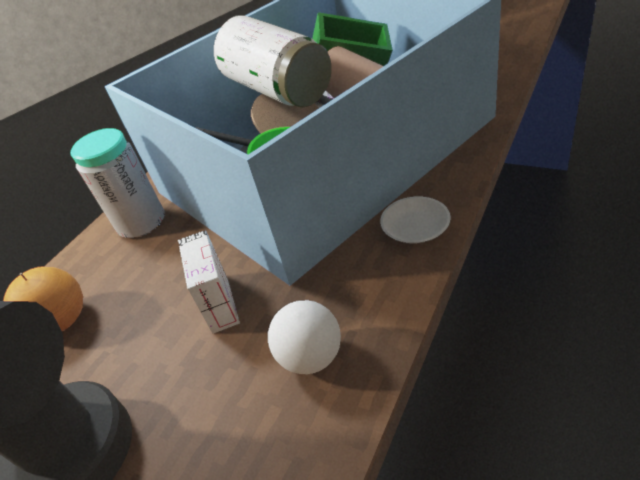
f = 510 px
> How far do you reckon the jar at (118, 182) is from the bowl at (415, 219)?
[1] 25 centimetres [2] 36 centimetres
[2]
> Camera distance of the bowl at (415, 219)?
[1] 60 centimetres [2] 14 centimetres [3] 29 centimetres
[1]
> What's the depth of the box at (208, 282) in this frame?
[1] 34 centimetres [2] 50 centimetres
[2]
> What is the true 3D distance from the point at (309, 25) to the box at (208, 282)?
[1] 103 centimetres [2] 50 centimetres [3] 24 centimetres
[2]
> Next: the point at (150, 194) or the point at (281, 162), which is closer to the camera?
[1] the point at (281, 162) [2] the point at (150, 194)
[1]
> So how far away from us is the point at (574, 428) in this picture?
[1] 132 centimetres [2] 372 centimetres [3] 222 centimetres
[1]
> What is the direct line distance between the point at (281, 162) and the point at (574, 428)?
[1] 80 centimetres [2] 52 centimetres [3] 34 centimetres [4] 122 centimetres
[4]
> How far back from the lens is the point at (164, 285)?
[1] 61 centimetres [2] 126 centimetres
[1]
